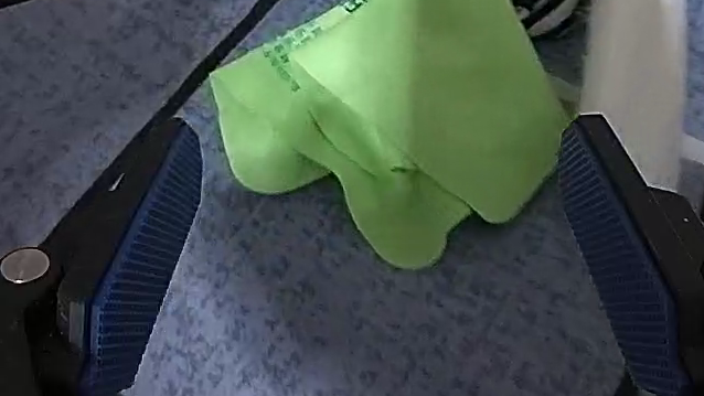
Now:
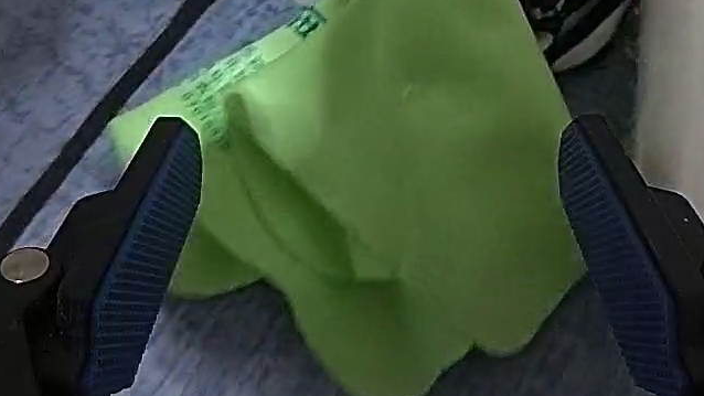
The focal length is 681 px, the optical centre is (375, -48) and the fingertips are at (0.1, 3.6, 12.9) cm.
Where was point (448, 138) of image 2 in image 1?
[454, 76]
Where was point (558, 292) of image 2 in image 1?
[536, 181]
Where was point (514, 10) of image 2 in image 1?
out of view
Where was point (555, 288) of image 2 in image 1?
[533, 177]
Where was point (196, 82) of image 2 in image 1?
[274, 45]
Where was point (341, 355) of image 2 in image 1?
[377, 231]
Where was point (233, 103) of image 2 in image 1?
[300, 58]
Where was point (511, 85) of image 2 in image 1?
[499, 41]
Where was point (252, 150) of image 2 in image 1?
[314, 89]
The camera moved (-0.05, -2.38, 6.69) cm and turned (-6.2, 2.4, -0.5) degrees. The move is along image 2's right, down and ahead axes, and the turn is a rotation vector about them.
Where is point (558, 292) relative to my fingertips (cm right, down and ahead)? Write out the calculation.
Same point in image 1: (536, 181)
Lens distortion: too large to triangulate
Depth by eye ≈ 12.4 cm
Right of the camera ≈ 3.8 cm
Down from the camera ≈ 7.0 cm
From the fingertips = (right, down, depth) − fingertips = (3.8, 7.0, 12.4) − (0.1, 3.6, 12.9) = (3.7, 3.4, -0.5) cm
Would closing now pinch that exact spot? no
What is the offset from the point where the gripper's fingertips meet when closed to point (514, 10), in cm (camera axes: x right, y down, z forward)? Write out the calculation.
Same point in image 1: out of view, so can't triangulate
Depth by eye ≈ 13.9 cm
Right of the camera = (x − centre x) × depth / focal length = (514 − 375) × 13.9 / 681 = 2.8 cm
Down from the camera = (y − centre y) × depth / focal length = (10 − (-48)) × 13.9 / 681 = 1.2 cm
From the fingertips = (right, down, depth) − fingertips = (2.8, 1.2, 13.9) − (0.1, 3.6, 12.9) = (2.7, -2.4, 1.0) cm
Would closing now pinch that exact spot? no
